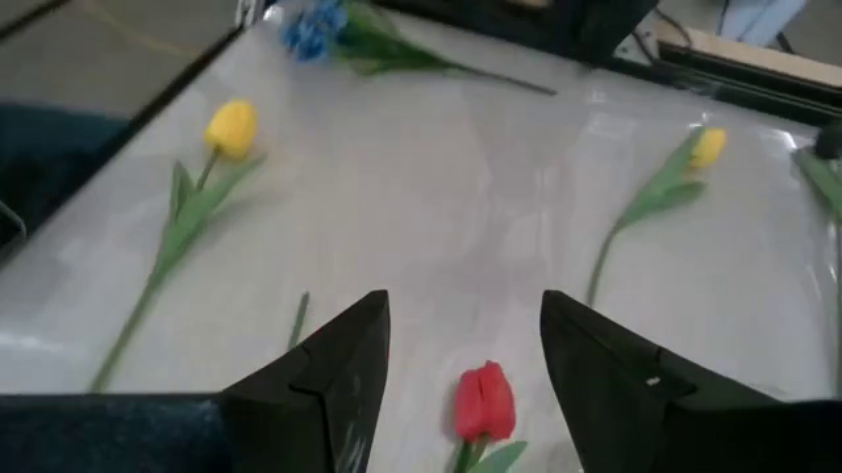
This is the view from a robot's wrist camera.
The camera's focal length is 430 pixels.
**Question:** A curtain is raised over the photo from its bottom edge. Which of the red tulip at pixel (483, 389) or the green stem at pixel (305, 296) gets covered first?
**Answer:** the red tulip

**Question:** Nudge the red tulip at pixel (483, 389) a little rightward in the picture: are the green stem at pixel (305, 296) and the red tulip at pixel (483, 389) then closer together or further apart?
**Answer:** further apart

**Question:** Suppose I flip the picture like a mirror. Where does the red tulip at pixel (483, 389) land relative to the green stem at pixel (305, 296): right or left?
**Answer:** left

